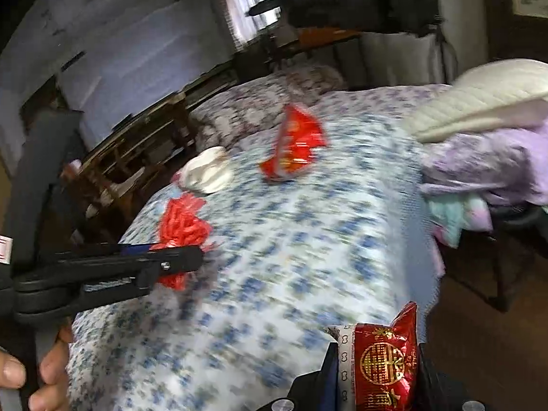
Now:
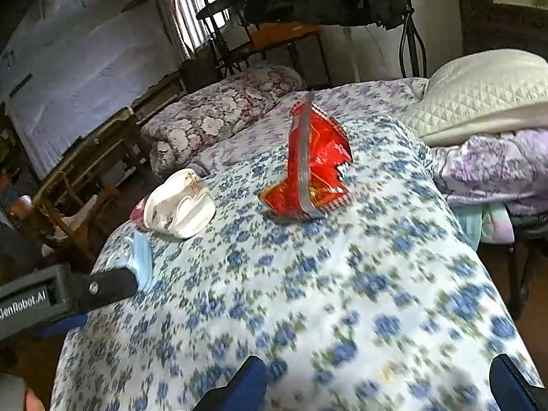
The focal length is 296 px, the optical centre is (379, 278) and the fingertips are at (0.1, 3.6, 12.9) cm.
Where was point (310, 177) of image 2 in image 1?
[286, 152]
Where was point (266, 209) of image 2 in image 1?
[264, 176]
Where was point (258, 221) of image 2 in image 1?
[257, 184]
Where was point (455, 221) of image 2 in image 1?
[375, 184]
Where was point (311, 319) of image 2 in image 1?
[263, 234]
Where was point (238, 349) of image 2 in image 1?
[218, 250]
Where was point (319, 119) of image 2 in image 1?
[300, 115]
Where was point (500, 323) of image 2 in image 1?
[369, 239]
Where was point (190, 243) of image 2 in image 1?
[211, 197]
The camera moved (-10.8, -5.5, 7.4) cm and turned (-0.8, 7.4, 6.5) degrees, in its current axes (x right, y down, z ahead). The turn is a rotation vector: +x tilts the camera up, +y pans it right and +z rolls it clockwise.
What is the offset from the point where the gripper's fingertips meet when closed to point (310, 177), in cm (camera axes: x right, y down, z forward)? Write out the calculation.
Match in image 1: (286, 152)
Lens distortion: too large to triangulate
Depth by eye ≈ 20.7 cm
Right of the camera ≈ -5.1 cm
Down from the camera ≈ -7.5 cm
From the fingertips = (right, down, depth) - fingertips = (-5.1, -7.5, 20.7) - (0.1, 3.6, 12.9) = (-5.2, -11.1, 7.8) cm
Between the fingers? no
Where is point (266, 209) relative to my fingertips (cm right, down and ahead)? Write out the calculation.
Match in image 1: (264, 176)
Lens distortion: too large to triangulate
Depth by eye ≈ 26.2 cm
Right of the camera ≈ -10.7 cm
Down from the camera ≈ -6.6 cm
From the fingertips = (right, down, depth) - fingertips = (-10.7, -6.6, 26.2) - (0.1, 3.6, 12.9) = (-10.8, -10.2, 13.3) cm
Between the fingers? no
